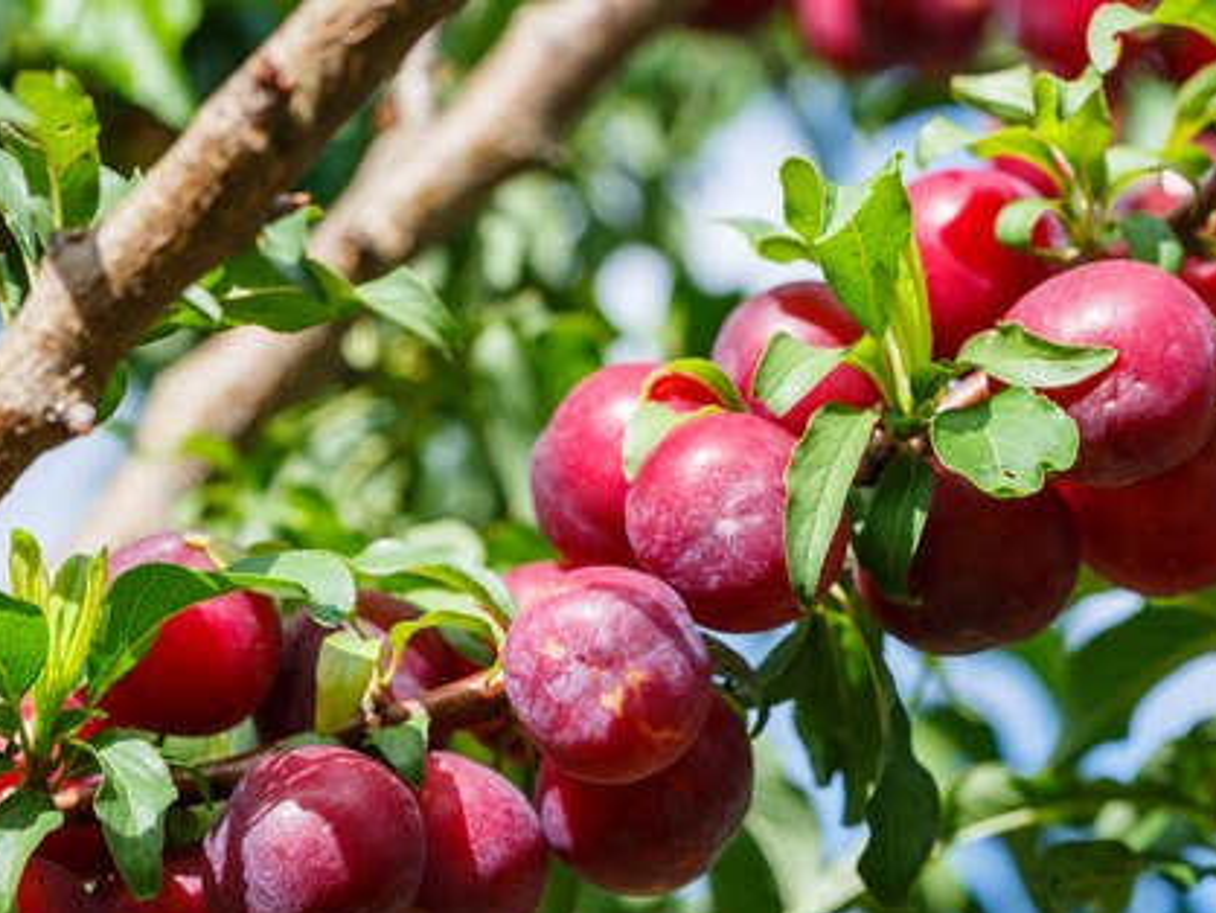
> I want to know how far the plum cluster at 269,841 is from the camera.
About 63.8 cm from the camera.
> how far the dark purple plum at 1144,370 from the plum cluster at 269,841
roughly 16.8 cm
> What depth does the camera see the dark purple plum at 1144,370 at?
Its depth is about 65.2 cm.
